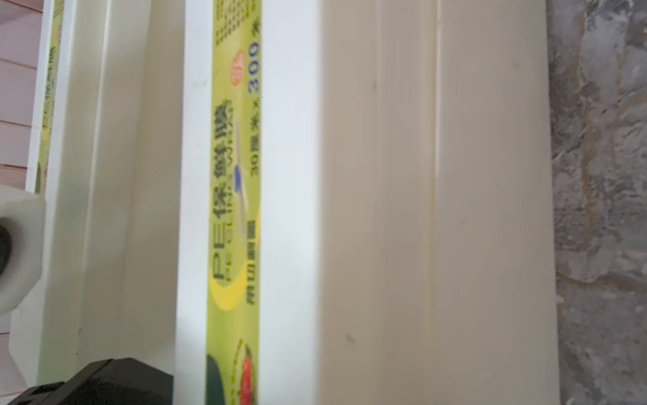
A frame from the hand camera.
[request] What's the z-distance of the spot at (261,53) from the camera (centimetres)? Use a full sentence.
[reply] The spot at (261,53) appears at a camera distance of 9.2 cm.
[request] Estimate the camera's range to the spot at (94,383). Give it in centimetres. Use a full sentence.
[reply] The scene depth at the spot at (94,383) is 15.8 cm.
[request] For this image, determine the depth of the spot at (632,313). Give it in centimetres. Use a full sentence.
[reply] The depth of the spot at (632,313) is 11.7 cm.
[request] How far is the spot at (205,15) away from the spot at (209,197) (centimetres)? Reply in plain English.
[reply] Straight-line distance, the spot at (205,15) to the spot at (209,197): 4.6 cm.
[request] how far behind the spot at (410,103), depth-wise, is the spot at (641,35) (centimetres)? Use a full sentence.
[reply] Depth-wise, the spot at (641,35) exceeds the spot at (410,103) by 3.2 cm.
